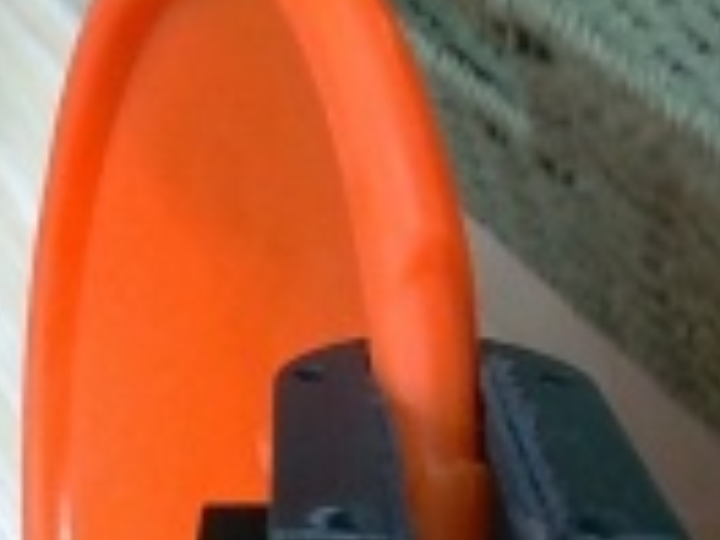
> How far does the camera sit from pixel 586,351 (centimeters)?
31.5 centimeters
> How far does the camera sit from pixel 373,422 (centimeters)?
9.1 centimeters
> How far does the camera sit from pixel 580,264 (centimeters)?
28.8 centimeters
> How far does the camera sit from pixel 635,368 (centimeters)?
30.7 centimeters
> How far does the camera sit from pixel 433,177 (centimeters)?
10.1 centimeters
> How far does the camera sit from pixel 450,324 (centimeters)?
9.6 centimeters
